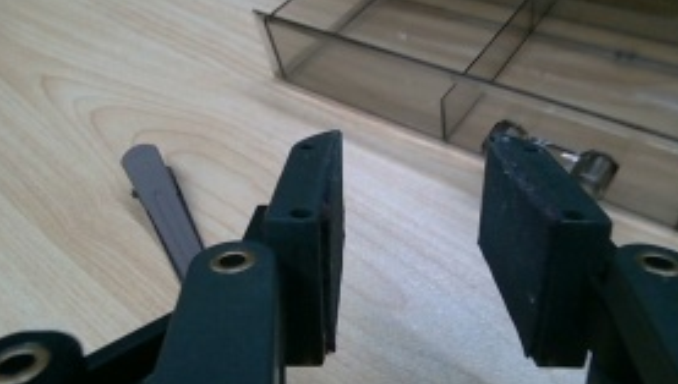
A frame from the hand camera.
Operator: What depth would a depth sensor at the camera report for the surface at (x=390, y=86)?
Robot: I'd estimate 17.0 centimeters.
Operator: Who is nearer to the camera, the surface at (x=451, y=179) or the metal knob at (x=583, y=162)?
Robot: The metal knob at (x=583, y=162), I think.
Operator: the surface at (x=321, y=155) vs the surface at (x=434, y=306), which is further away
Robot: The surface at (x=434, y=306) is farther.
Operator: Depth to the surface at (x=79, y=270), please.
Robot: Depth: 16.6 centimeters.
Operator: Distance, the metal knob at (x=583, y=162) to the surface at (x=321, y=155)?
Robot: That's roughly 7.9 centimeters.
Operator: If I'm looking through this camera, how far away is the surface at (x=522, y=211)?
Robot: 7.9 centimeters or so.
